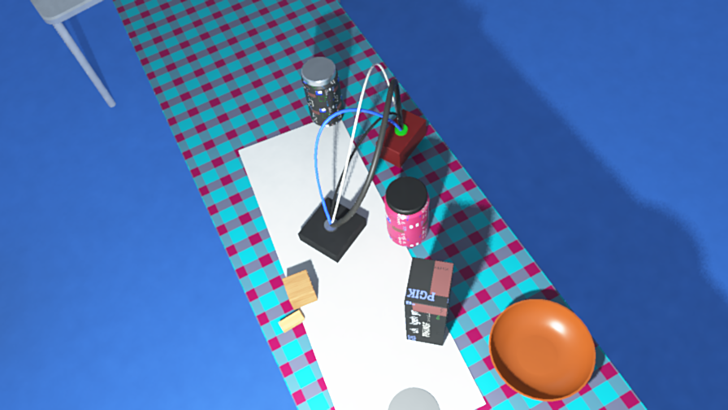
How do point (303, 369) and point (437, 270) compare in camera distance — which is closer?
point (437, 270)

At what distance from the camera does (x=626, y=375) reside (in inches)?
67.98

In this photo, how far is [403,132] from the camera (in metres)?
1.25

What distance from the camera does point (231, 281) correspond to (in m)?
1.98

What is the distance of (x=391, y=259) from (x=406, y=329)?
0.560 ft

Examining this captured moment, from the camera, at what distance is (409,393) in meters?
1.04

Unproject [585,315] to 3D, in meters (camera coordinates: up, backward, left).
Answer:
(-0.332, -1.824, -0.668)

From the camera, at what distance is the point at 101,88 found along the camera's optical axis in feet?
7.58

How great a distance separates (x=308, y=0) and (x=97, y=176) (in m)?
1.16

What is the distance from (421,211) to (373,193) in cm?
19.2

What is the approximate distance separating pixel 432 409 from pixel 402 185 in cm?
38.9

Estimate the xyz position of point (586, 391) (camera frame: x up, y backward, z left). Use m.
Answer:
(-0.315, -1.021, -0.375)

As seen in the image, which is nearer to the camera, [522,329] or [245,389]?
[522,329]

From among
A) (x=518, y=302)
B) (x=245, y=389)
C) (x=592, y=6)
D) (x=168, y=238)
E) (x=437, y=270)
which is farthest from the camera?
(x=592, y=6)

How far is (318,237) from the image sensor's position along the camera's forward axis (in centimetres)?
117.2

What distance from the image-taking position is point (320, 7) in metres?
1.55

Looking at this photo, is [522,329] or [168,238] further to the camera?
[168,238]

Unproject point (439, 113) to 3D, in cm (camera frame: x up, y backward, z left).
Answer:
(34.1, -225.4, -28.0)

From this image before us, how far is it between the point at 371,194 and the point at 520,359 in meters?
0.43

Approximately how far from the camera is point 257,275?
3.871ft

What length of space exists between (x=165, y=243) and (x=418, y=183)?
1.26 meters

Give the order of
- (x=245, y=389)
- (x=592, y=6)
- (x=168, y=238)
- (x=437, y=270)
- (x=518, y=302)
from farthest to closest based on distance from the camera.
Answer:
(x=592, y=6) > (x=168, y=238) > (x=245, y=389) > (x=518, y=302) > (x=437, y=270)

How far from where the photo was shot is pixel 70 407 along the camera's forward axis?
1.81m
